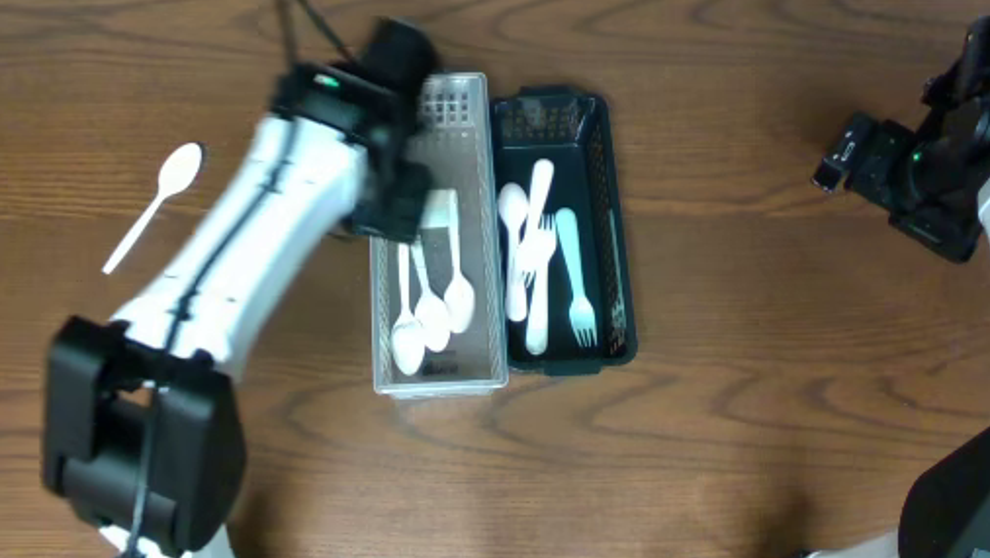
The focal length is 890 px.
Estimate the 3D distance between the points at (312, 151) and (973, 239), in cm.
54.6
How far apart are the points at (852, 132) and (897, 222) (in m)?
0.081
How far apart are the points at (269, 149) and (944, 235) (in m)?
0.531
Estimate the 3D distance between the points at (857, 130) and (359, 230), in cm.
41.8
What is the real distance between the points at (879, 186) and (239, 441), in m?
0.531
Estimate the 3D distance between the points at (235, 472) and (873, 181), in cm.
53.5
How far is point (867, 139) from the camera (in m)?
0.731
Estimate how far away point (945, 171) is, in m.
0.624
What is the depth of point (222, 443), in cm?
46.8
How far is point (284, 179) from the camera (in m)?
0.521
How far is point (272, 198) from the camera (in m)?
0.513
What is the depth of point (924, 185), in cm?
65.5
